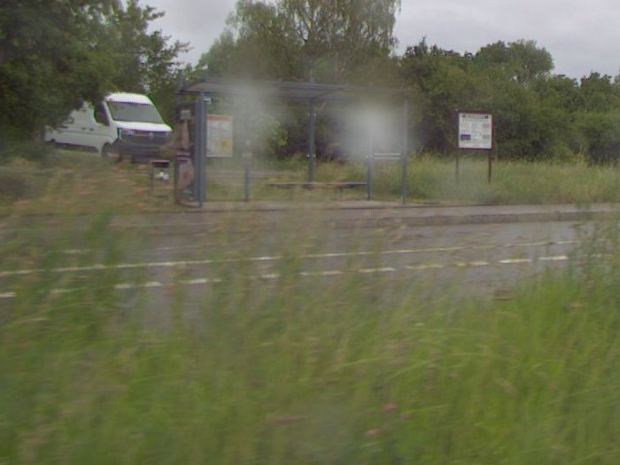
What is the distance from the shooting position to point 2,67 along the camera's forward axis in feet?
52.9

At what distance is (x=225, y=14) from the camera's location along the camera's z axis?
4079 centimetres

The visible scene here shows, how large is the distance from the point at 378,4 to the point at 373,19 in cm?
72

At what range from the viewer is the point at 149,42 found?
35.6 meters

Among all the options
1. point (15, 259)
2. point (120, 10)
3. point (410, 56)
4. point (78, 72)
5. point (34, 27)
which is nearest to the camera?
point (15, 259)

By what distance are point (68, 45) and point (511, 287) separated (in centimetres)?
1417

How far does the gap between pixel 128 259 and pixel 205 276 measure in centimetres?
149

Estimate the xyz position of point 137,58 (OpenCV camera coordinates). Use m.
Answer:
(-7.06, -6.95, 36.11)

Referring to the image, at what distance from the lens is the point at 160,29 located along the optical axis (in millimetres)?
35594

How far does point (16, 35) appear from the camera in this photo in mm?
16375

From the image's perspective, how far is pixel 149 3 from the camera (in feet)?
117

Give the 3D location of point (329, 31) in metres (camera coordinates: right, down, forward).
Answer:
(0.97, -9.19, 40.78)

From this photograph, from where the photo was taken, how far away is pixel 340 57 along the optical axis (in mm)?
41628

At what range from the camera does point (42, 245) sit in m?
3.61

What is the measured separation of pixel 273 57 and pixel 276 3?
5.29m

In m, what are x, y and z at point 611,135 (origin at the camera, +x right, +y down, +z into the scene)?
(24.45, -7.50, 68.59)

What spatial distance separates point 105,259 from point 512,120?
120 ft

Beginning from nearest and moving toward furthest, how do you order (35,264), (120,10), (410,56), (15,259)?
(15,259), (35,264), (120,10), (410,56)

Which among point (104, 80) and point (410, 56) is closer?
point (104, 80)

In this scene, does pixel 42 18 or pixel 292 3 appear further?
pixel 292 3

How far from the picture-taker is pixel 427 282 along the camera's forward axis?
3.95 metres

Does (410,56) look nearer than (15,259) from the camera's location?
No

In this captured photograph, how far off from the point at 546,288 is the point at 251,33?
36.7m
